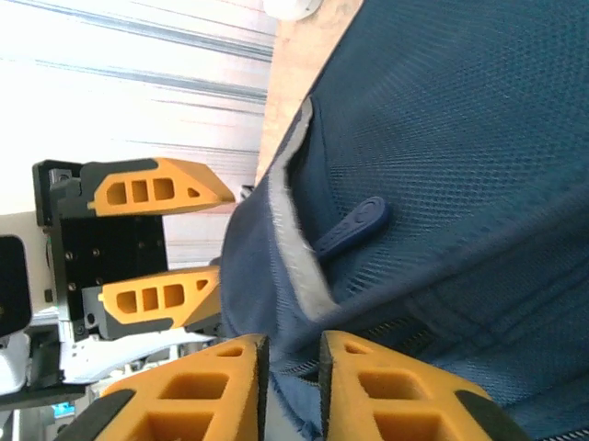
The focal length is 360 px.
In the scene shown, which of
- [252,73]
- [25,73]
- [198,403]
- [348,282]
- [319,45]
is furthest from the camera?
[252,73]

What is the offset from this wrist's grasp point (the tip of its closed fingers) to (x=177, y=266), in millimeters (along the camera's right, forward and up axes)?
(-237, 649, -66)

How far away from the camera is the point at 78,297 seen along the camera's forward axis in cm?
18.2

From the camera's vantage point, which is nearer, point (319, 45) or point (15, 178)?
point (319, 45)

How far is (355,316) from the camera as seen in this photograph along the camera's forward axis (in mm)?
93

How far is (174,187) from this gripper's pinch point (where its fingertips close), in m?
0.107

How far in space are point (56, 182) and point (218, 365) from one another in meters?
0.165

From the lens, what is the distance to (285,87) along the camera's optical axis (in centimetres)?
54.7

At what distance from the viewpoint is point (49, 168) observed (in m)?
0.191

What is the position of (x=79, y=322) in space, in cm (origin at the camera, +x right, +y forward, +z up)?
(-10.9, 18.4, -5.4)

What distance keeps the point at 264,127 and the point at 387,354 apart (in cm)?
58.0

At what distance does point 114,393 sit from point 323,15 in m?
0.480

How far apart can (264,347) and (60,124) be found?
2.034 feet

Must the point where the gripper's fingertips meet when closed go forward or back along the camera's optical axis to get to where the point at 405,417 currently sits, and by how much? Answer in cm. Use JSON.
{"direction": "back", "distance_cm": 3.6}

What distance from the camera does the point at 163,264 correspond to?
0.229 metres

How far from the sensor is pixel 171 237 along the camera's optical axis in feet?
2.347

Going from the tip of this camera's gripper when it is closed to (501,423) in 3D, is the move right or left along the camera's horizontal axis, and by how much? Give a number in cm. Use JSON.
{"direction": "right", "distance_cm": 3.1}

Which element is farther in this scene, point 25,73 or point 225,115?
point 225,115

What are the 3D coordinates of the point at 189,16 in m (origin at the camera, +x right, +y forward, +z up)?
(-0.165, 0.574, 0.321)

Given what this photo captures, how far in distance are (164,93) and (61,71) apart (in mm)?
147

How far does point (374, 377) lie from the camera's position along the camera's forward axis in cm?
7.1

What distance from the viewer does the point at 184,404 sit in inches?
2.34

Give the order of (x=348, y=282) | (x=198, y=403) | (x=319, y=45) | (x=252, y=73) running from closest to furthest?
(x=198, y=403) < (x=348, y=282) < (x=319, y=45) < (x=252, y=73)

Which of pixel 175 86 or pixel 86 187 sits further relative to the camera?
pixel 175 86

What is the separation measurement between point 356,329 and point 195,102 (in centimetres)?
61.0

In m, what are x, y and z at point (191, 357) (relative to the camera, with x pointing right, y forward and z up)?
(-0.021, 0.075, -0.029)

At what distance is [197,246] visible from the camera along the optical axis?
74.5cm
